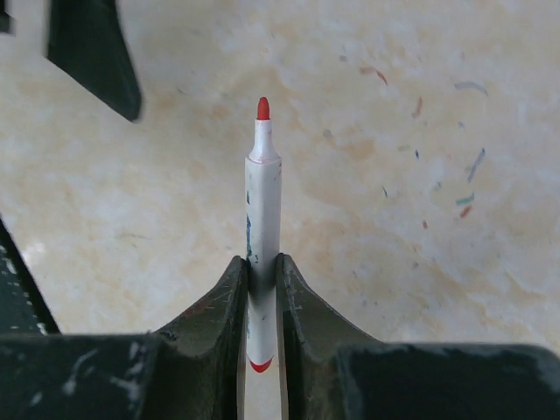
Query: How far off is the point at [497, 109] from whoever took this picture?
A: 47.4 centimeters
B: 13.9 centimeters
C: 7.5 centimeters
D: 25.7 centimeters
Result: D
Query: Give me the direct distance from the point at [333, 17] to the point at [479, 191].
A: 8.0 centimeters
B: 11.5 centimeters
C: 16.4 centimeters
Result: C
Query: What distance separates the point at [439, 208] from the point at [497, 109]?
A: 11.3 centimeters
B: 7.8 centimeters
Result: B
